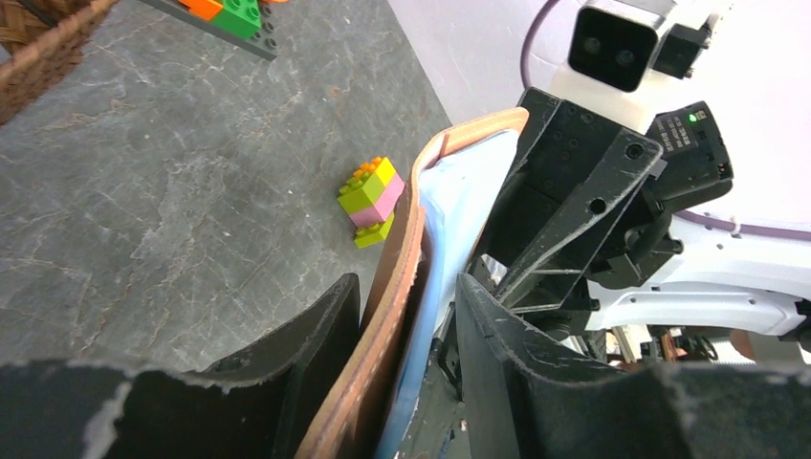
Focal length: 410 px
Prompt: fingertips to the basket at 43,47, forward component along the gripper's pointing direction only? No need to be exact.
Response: Roughly 7 centimetres ahead of the tips.

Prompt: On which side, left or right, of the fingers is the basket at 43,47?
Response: Left, judging by the image.

